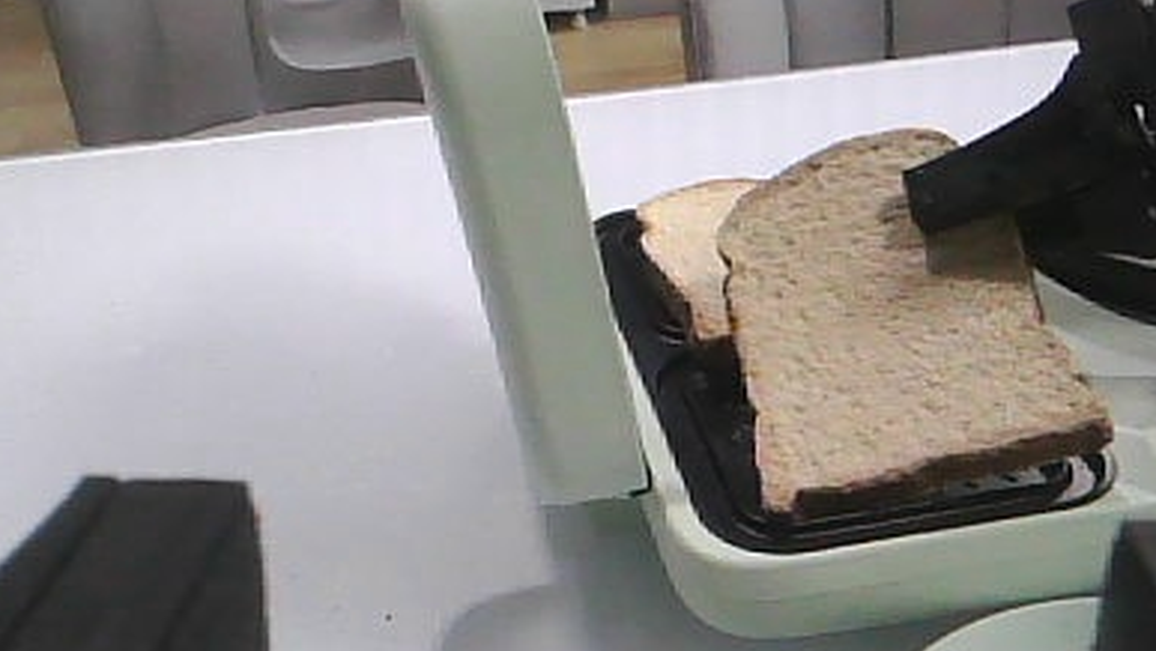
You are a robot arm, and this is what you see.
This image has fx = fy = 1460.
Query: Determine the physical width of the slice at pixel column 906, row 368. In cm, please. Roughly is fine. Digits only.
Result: 10
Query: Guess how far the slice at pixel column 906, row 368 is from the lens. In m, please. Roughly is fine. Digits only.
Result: 0.46
